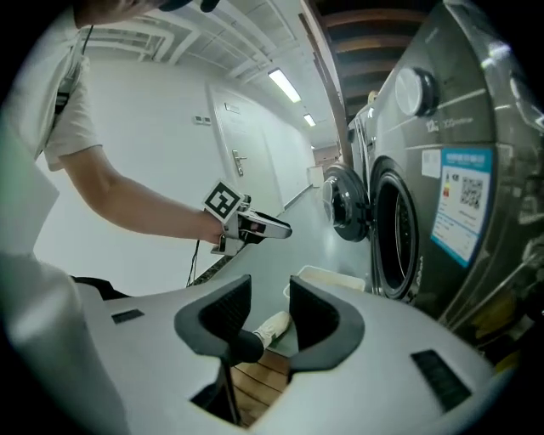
The point at <303, 257> vs the point at <280, 210>: is the first one farther from the camera? Return a boolean.
Answer:
False
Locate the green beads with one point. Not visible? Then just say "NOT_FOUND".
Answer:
NOT_FOUND
What's the distance to the basket at <332, 278> from the camera position? Not visible? Then just say "NOT_FOUND".
Answer:
About 658 mm.
